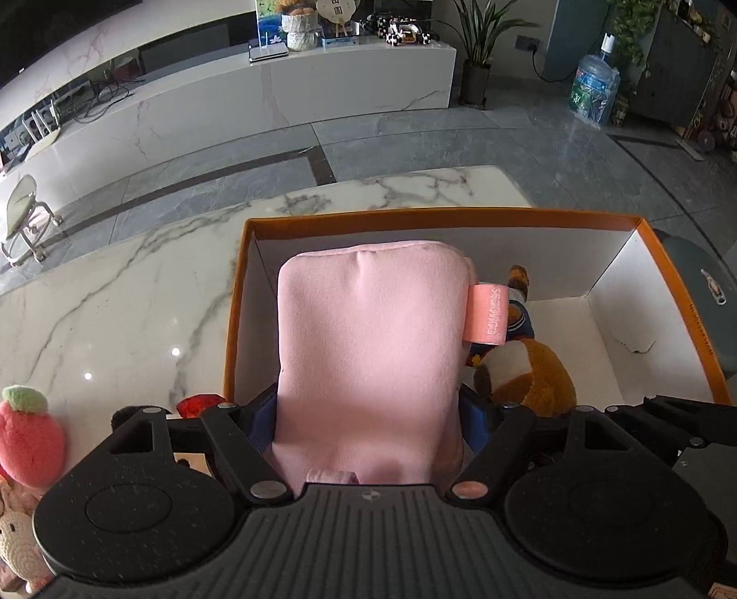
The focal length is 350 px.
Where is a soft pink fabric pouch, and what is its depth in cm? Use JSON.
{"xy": [369, 359], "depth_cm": 11.7}
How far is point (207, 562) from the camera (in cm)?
4.1
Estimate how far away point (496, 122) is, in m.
1.29
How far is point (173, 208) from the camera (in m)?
0.96
